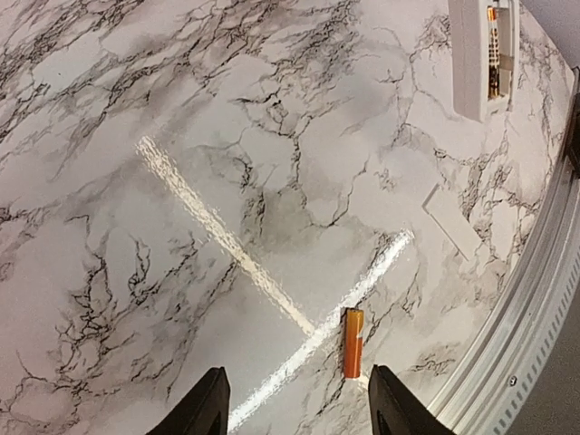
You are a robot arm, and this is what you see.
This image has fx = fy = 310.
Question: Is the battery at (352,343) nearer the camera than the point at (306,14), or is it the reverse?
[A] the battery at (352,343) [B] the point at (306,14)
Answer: [A]

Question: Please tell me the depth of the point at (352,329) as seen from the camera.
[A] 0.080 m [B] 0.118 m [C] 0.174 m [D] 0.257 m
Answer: [C]

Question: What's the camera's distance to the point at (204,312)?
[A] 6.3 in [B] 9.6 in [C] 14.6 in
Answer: [A]

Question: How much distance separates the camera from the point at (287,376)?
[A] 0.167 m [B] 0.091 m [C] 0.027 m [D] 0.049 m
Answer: [A]

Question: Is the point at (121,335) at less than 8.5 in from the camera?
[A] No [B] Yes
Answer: [B]

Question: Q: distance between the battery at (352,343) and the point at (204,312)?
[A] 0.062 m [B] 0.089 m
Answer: [B]

